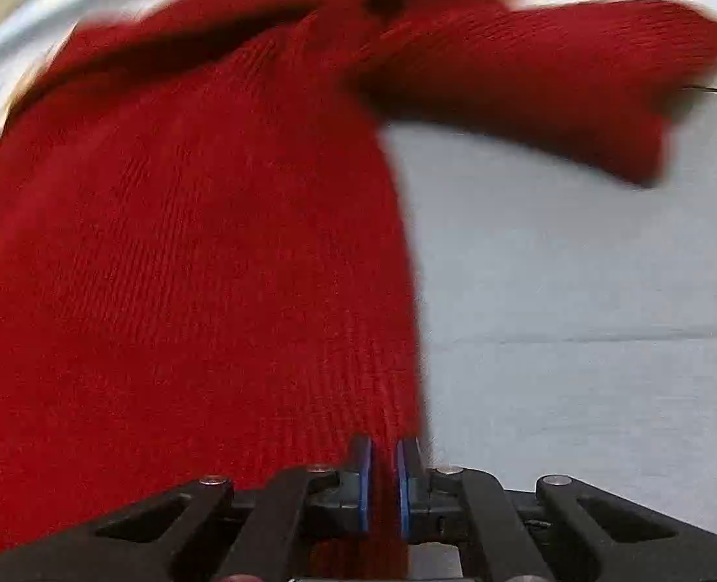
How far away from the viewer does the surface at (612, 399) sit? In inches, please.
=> 7.1in
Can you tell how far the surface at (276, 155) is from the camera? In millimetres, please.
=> 243mm
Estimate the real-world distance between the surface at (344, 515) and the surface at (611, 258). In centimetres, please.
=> 19.1cm
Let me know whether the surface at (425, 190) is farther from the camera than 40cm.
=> No
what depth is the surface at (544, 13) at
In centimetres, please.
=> 22.8cm
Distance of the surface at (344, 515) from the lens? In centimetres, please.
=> 9.0cm
